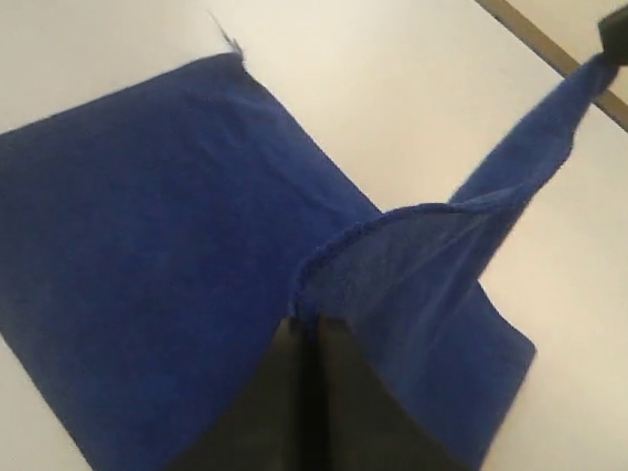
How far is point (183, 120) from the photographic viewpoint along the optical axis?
0.488 meters

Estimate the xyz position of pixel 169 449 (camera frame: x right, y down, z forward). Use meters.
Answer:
(-0.089, 0.132, 0.342)

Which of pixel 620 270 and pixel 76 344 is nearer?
pixel 76 344

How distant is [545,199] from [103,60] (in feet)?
1.521

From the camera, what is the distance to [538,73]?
0.704m

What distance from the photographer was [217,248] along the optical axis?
0.424 meters

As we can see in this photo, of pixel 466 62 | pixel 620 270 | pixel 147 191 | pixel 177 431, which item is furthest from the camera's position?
pixel 466 62

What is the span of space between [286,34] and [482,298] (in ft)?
1.179

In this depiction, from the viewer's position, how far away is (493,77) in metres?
0.671

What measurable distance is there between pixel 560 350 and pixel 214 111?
1.210 ft

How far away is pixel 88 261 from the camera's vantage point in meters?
0.390

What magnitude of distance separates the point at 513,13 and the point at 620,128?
0.224 metres

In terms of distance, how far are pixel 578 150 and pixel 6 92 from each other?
597 millimetres

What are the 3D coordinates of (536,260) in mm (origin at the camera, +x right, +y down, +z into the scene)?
(209, 24, 520)

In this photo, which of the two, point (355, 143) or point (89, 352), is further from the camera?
point (355, 143)

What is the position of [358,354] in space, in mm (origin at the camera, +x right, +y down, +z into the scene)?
(8, 21, 99)

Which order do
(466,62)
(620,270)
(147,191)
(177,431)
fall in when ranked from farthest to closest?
(466,62)
(620,270)
(147,191)
(177,431)

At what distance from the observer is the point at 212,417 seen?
35.9 cm

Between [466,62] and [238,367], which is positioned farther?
[466,62]

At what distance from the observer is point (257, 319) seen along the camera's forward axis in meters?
0.403

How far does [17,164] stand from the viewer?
0.417 metres

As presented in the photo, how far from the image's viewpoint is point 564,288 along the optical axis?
0.509 metres

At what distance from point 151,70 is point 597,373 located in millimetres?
480
